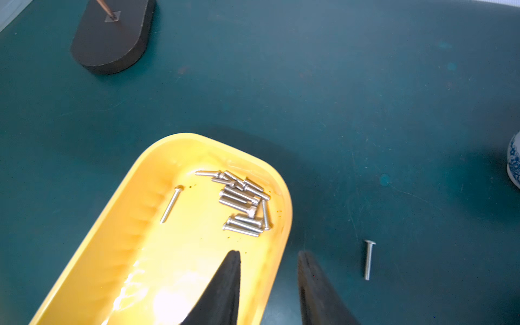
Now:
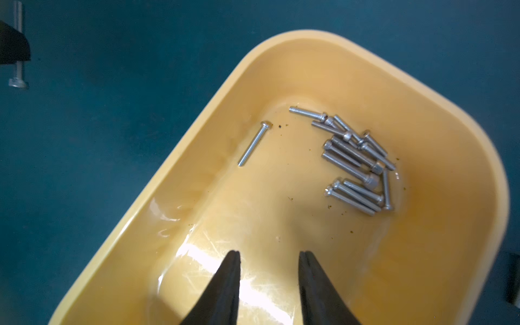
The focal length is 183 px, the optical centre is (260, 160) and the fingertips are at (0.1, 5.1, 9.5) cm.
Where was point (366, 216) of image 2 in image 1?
[254, 238]
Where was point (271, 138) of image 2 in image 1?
[184, 197]
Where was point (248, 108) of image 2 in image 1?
[156, 183]
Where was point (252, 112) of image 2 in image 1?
[163, 183]
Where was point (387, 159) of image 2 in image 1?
[264, 193]
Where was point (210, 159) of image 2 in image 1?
[130, 225]
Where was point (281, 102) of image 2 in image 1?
[188, 170]
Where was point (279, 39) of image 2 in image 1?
[160, 142]
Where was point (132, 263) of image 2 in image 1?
[74, 314]
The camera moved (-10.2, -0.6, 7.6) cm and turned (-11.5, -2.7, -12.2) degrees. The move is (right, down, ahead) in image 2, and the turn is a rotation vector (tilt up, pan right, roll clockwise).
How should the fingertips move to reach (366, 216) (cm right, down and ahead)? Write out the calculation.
Match in image 1: (254, 238)
Lens distortion: small
Without the rotation = (254, 238) rotated by (11.5, 2.7, 12.2) degrees = (251, 196)
Disparity in x = 251 - 366 = -115 px
Pixels from centre = 251 - 260 = -9 px
Depth = (focal length * move right - pixels from centre * move ahead) / disparity = (183 * (-10.2) - (-9) * 7.6) / (-115) = (-1866.6 - (-68.4)) / (-115) = -1798.2 / (-115) = 15.6 cm
Right of the camera ≈ 9.0 cm
Down from the camera ≈ 4.5 cm
From the fingertips = (right, down, depth) - fingertips = (9.0, 4.5, 15.6) - (0.1, 5.1, 9.5) = (8.9, -0.6, 6.1) cm
If I closed now, would that point be between the fingertips? no
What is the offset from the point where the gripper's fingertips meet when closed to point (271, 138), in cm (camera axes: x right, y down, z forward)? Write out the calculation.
Match in image 1: (184, 197)
Lens distortion: small
Without the rotation = (184, 197) rotated by (11.5, 2.7, 12.2) degrees = (193, 144)
Disparity in x = 193 - 271 = -78 px
Pixels from centre = 193 - 260 = -67 px
Depth = (focal length * move right - pixels from centre * move ahead) / disparity = (183 * (-10.2) - (-67) * 7.6) / (-78) = (-1866.6 - (-509.2)) / (-78) = -1357.4 / (-78) = 17.4 cm
Right of the camera = (x - centre x) * depth / focal length = (271 - 260) * 17.4 / 183 = 1.0 cm
Down from the camera = (y - centre y) * depth / focal length = (138 - 160) * 17.4 / 183 = -2.1 cm
From the fingertips = (right, down, depth) - fingertips = (1.0, -2.1, 17.4) - (0.1, 5.1, 9.5) = (0.9, -7.2, 7.9) cm
If I closed now, would that point be between the fingertips? no
